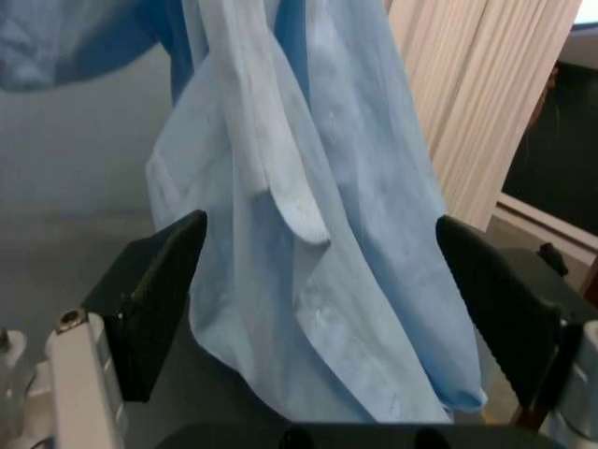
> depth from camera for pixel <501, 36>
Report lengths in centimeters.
About 102.6 centimeters from the camera.
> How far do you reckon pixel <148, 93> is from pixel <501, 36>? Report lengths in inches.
Estimated: 44.3 inches.
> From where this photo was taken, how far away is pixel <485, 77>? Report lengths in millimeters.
Roughly 1040 millimeters from the viewpoint.
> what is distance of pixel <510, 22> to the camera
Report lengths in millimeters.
Close to 1014 millimeters.
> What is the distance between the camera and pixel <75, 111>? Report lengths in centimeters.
About 46.2 centimeters.
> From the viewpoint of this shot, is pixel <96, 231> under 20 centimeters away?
No.
